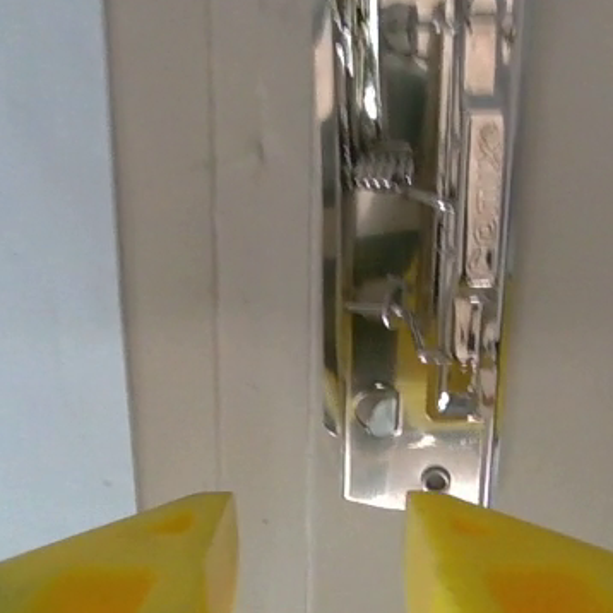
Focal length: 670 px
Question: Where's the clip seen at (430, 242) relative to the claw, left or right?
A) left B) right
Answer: B

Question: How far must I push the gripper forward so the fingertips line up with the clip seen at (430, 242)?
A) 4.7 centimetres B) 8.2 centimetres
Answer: A

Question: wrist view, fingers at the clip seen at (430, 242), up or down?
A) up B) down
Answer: A

